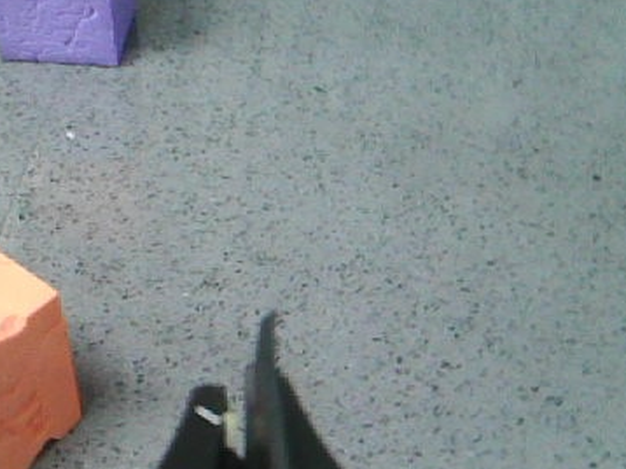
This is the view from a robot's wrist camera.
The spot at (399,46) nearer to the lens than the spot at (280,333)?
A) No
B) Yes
A) No

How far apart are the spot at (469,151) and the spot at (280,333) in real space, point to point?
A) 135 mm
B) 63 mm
A) 135 mm

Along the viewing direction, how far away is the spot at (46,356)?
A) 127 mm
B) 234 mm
B) 234 mm

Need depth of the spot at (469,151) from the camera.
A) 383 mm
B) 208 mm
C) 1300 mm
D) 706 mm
A) 383 mm

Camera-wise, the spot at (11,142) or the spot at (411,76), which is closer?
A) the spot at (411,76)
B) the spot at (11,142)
B) the spot at (11,142)

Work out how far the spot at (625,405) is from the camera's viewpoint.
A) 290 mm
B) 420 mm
A) 290 mm

